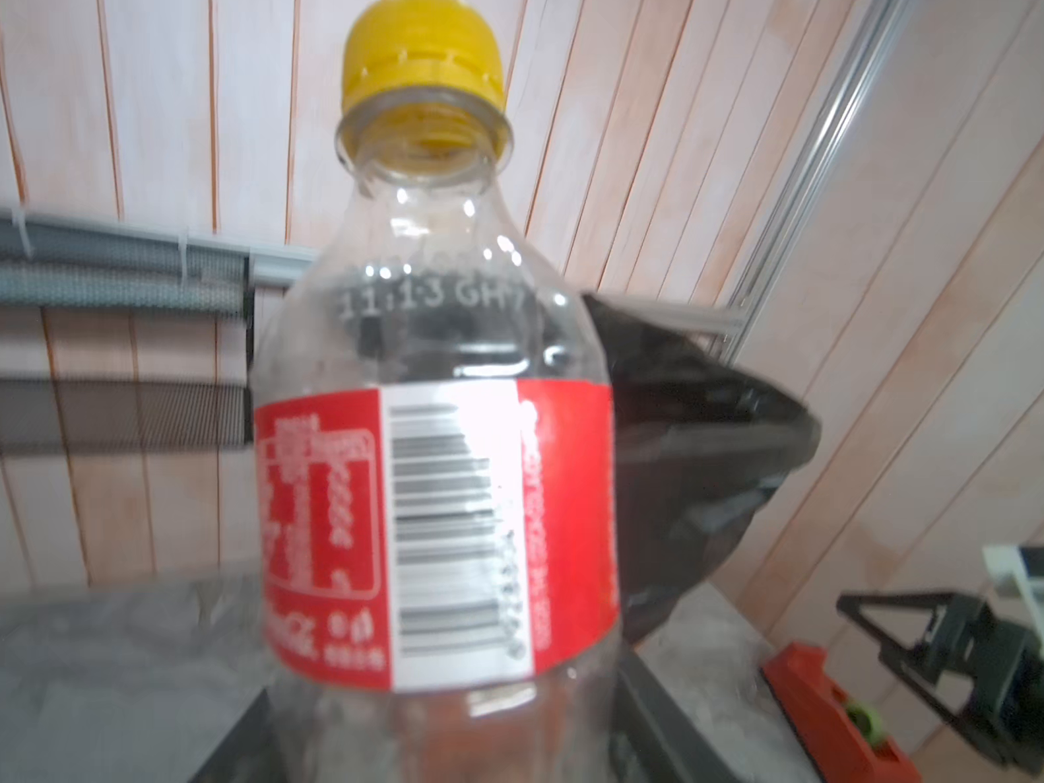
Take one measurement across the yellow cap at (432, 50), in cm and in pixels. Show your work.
True size ≈ 2.9 cm
Edge pixels: (343, 52), (497, 50)
Apparent size = √((497 − 343)² + (52 − 50)²) = 154 px
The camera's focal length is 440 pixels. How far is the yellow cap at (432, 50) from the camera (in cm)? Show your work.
Distance = focal length × true size / apparent size = 440 × 2.9 / 154 = 8.3 cm
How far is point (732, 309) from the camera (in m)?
0.721
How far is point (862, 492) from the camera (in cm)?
61.8
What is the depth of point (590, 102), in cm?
52.1
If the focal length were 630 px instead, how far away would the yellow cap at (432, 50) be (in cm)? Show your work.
Distance = focal length × true size / apparent size = 630 × 2.9 / 154 = 11.9 cm
